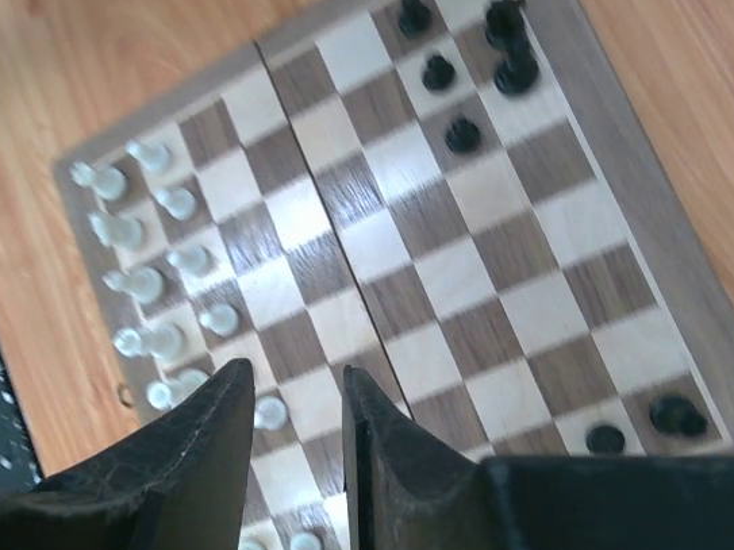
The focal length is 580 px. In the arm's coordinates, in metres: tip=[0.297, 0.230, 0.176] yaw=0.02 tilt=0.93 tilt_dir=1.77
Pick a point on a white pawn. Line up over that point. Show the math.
White pawn: pixel (150, 153)
Where the gripper would land: (378, 351)
Error right in the picture ≈ -0.122 m
Error up in the picture ≈ 0.106 m
Picture right, in the arm's axes = (cos(yaw), sin(yaw)) = (cos(0.02), sin(0.02)) = (1.000, 0.020)
Picture up, in the arm's axes = (-sin(yaw), cos(yaw)) = (-0.020, 1.000)
Move = error right · picture right + error up · picture up = -0.122 · (1.000, 0.020) + 0.106 · (-0.020, 1.000) = (-0.124, 0.104) m
Target = tip + move = (0.297, 0.230) + (-0.124, 0.104) = (0.173, 0.334) m
Length of the move = √((-0.124)² + 0.104²) = 0.162 m
Lined up already (within 0.02 m)? 0.162 ≥ 0.02, so no
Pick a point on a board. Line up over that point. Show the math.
Board: pixel (494, 275)
Where the gripper would land: (378, 351)
Error right in the picture ≈ 0.055 m
Error up in the picture ≈ 0.036 m
Picture right, in the arm's axes = (cos(yaw), sin(yaw)) = (cos(0.02), sin(0.02)) = (1.000, 0.020)
Picture up, in the arm's axes = (-sin(yaw), cos(yaw)) = (-0.020, 1.000)
Move = error right · picture right + error up · picture up = 0.055 · (1.000, 0.020) + 0.036 · (-0.020, 1.000) = (0.054, 0.037) m
Target = tip + move = (0.297, 0.230) + (0.054, 0.037) = (0.351, 0.267) m
Length of the move = √(0.054² + 0.037²) = 0.065 m
Lined up already (within 0.02 m)? 0.065 ≥ 0.02, so no
